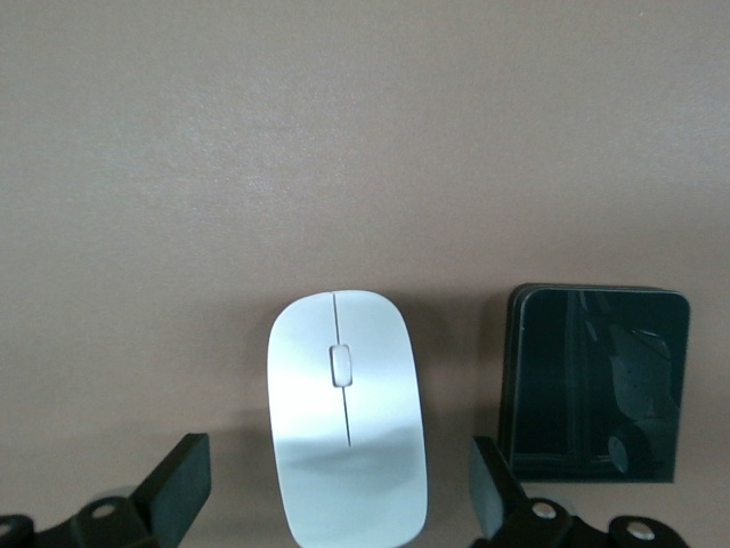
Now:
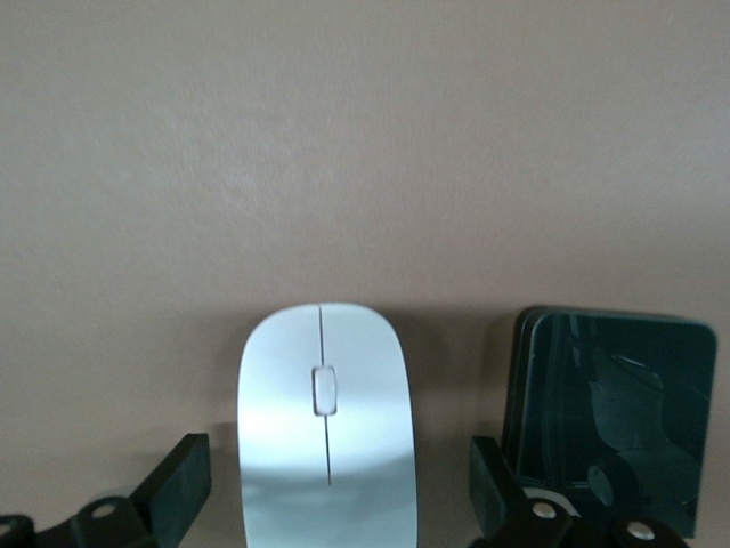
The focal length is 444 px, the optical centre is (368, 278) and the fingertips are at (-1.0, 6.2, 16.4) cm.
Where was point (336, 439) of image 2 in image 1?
[353, 408]
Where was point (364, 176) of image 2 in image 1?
[367, 176]
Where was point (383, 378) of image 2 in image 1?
[392, 355]
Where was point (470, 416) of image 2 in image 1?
[471, 386]
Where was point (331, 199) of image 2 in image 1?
[338, 198]
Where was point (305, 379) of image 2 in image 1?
[323, 357]
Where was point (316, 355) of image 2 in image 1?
[332, 336]
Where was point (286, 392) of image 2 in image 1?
[309, 368]
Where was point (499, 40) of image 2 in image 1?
[482, 44]
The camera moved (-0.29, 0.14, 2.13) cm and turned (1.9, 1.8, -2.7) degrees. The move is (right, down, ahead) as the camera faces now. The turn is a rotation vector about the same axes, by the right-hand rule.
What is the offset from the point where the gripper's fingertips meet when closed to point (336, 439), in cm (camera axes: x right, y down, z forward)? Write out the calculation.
In image 1: (353, 408)
Lens distortion: small
Without the rotation = (353, 408) rotated by (-1.9, -1.8, 2.7) degrees = (332, 423)
Parallax in y = 423 - 439 = -16 px
Pixels from centre = 423 - 278 = 145 px
Depth = (focal length · move down - pixels from centre · move ahead) / parallax = (444 · 0.14 - 145 · 2.13) / (-16) = (62.16 - 308.85) / (-16) = -246.69 / (-16) = 15.4 cm
Right of the camera = (x - centre x) · depth / focal length = (336 - 368) · 15.4 / 444 = -1.1 cm
Down from the camera = (y - centre y) · depth / focal length = (439 - 278) · 15.4 / 444 = 5.6 cm
From the fingertips = (right, down, depth) - fingertips = (-1.1, 5.6, 15.4) - (-1.0, 6.2, 16.4) = (-0.1, -0.6, -1.0) cm
Would closing now pinch that exact spot? yes
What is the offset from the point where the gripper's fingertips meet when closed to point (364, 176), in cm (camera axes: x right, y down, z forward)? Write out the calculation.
In image 1: (367, 176)
Lens distortion: small
Without the rotation = (367, 176) rotated by (-1.9, -1.8, 2.7) degrees = (358, 191)
Parallax in y = 191 - 176 = 15 px
Pixels from centre = 191 - 278 = -87 px
Depth = (focal length · move down - pixels from centre · move ahead) / parallax = (444 · 0.14 - (-87) · 2.13) / 15 = (62.16 - (-185.31)) / 15 = 247.47 / 15 = 16.5 cm
Right of the camera = (x - centre x) · depth / focal length = (364 - 368) · 16.5 / 444 = -0.1 cm
Down from the camera = (y - centre y) · depth / focal length = (176 - 278) · 16.5 / 444 = -3.8 cm
From the fingertips = (right, down, depth) - fingertips = (-0.1, -3.8, 16.5) - (-1.0, 6.2, 16.4) = (0.9, -10.0, 0.1) cm
Would closing now pinch that exact spot? no
